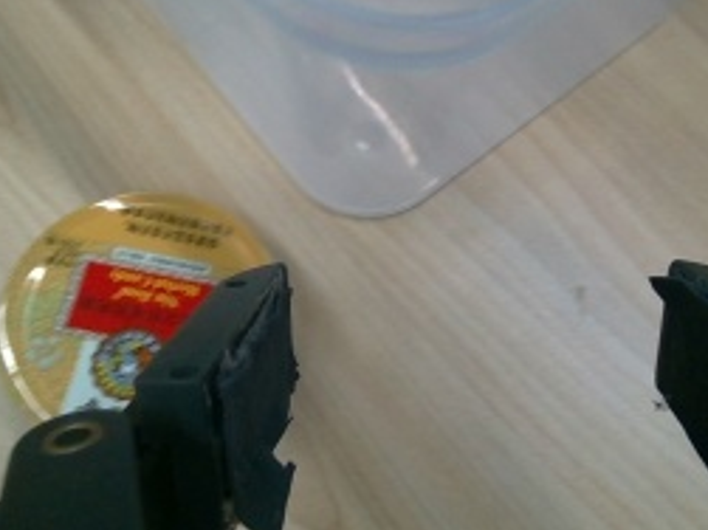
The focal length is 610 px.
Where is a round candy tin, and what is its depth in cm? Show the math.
Position in the image: (119, 269)
Opposite edges: (17, 387), (199, 202)
Size in pixels = sqrt((199 - 17)^2 + (387 - 202)^2) = 260 px
Physical size: about 6.2 cm
Distance = focal length * physical size / size in pixels = 610 * 6.2 / 260 = 14.5 cm
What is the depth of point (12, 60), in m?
0.19
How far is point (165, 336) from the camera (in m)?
0.15
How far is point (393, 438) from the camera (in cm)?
17.7
